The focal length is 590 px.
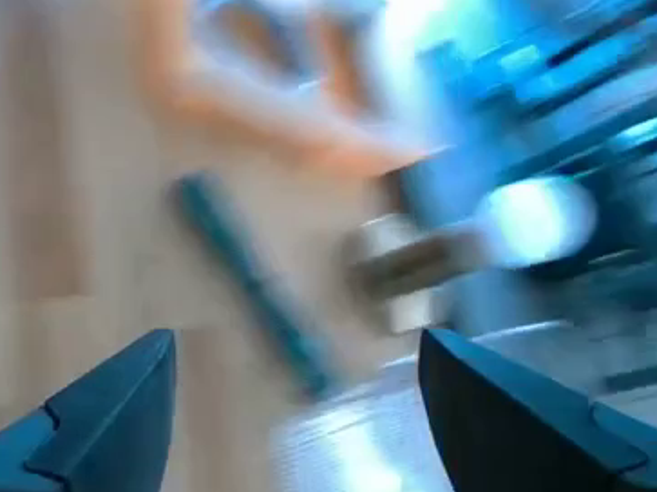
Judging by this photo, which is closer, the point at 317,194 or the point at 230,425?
the point at 230,425

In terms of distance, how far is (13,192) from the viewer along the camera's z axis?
0.941 feet

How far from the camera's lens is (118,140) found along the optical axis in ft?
1.158

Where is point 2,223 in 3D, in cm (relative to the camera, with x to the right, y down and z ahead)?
(-16.5, -1.2, 27.7)

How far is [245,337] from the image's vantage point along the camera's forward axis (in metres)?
0.371

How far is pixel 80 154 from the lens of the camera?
32.8cm

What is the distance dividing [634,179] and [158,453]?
3137 millimetres

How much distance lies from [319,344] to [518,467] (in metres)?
0.346

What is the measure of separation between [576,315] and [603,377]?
13.06 inches

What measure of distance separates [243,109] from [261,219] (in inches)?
3.14

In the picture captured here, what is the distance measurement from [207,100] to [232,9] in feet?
0.454

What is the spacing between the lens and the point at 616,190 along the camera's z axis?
289.2 centimetres

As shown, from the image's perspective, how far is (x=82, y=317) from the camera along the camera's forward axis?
29.1 centimetres

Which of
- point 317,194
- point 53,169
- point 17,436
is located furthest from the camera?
point 317,194

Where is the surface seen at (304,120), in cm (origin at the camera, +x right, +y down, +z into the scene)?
(-1.8, -9.2, 42.9)

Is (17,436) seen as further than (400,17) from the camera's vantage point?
No

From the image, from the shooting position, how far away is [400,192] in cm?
57.2

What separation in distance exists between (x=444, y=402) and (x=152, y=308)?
0.259 m

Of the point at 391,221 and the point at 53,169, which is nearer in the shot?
the point at 53,169

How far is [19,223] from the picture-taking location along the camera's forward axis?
11.15 inches

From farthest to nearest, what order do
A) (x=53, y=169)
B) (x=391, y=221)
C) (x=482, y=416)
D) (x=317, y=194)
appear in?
(x=391, y=221)
(x=317, y=194)
(x=53, y=169)
(x=482, y=416)

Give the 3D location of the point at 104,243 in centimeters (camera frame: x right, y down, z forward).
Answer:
(-12.7, -0.2, 31.7)

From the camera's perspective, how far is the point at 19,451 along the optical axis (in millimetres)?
58
